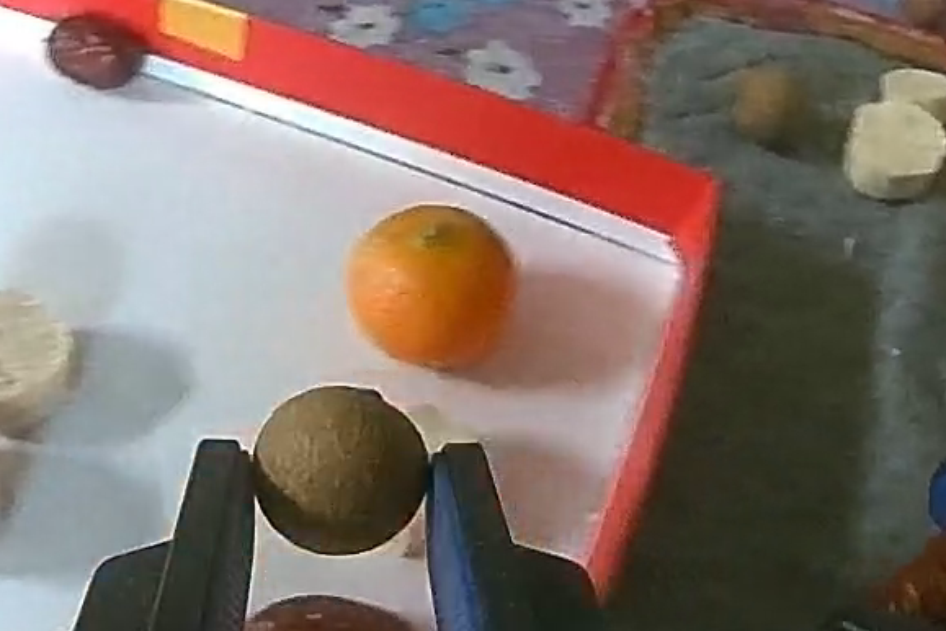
Physically speaking, which is wider, the round brown walnut-like fruit at (340,487) or the bright orange mandarin?
Answer: bright orange mandarin
Up or down: where is the round brown walnut-like fruit at (340,487) in the image relative to the bright orange mandarin?
Answer: down
Would getting the bright orange mandarin to the round brown walnut-like fruit at (340,487) involve moving it closer to the camera or farther from the camera?
Answer: closer
